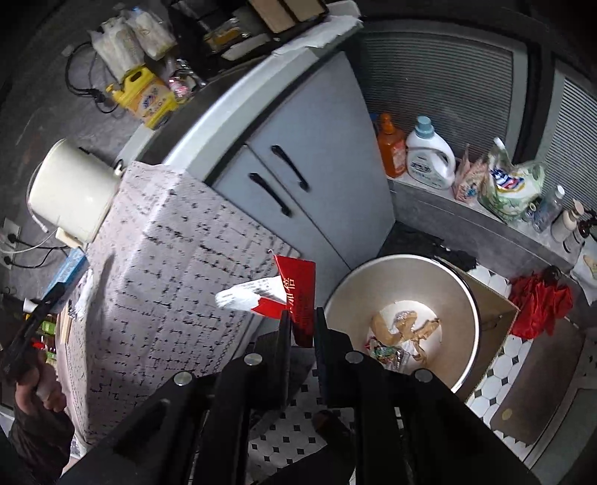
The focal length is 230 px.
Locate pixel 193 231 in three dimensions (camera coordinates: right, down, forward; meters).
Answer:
(-0.145, -0.033, 0.292)

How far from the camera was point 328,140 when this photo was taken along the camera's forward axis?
1.428 feet

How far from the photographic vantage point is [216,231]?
32.0cm

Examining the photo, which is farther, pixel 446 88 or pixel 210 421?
pixel 446 88

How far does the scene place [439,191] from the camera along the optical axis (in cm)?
63.4

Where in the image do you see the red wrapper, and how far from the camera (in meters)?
(298, 294), 0.124 meters

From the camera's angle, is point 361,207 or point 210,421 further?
point 361,207

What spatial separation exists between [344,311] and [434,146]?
51.3 centimetres

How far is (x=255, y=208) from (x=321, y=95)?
0.840ft

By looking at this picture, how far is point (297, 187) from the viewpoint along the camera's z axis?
43.1 cm

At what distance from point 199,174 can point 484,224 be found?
0.814 m

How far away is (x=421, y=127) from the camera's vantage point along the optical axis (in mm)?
479

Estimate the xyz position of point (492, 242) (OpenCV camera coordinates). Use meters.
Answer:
(0.706, -0.049, 0.612)

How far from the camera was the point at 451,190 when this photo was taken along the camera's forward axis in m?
0.608

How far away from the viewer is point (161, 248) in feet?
0.866

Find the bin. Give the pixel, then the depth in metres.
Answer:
(403,321), 0.469 metres

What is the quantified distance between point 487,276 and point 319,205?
848 millimetres

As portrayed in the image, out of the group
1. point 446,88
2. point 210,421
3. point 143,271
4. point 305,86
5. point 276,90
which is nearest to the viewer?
point 210,421

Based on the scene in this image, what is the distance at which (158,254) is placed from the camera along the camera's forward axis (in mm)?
263
